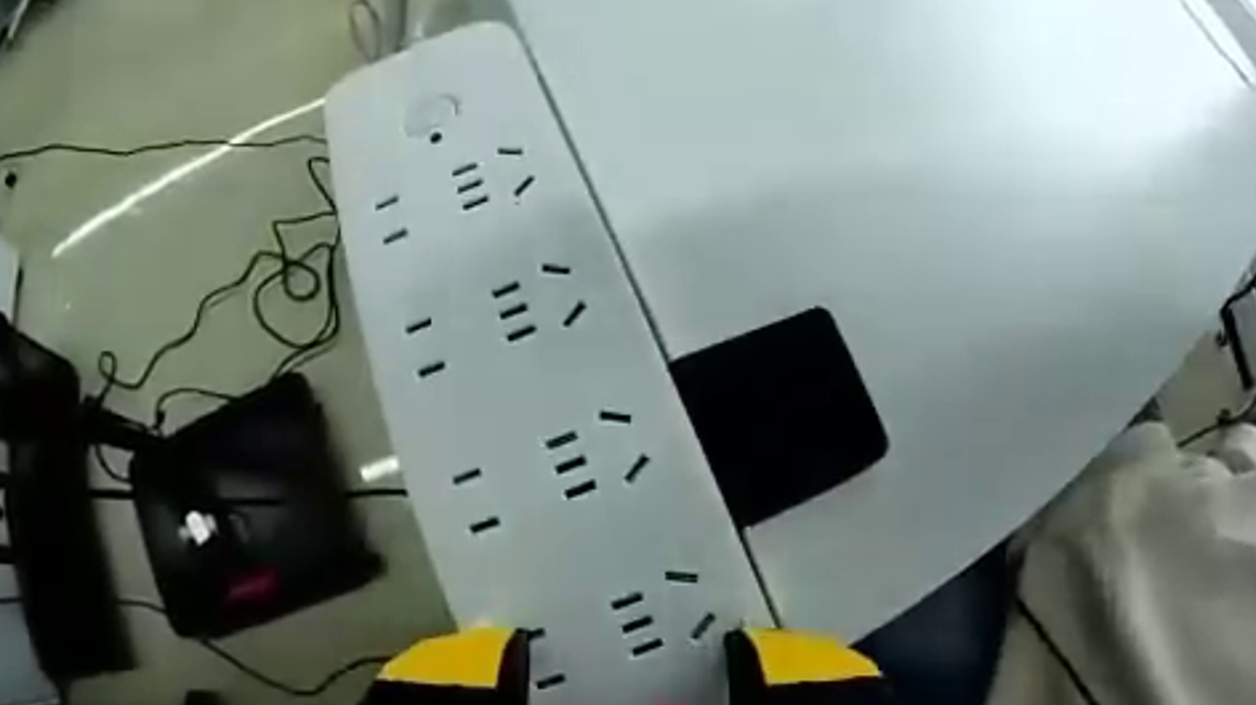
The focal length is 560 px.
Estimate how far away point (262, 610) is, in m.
0.728
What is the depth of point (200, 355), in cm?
86.1
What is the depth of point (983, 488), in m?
0.155
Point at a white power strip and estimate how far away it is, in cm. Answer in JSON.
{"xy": [570, 517], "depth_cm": 12.9}
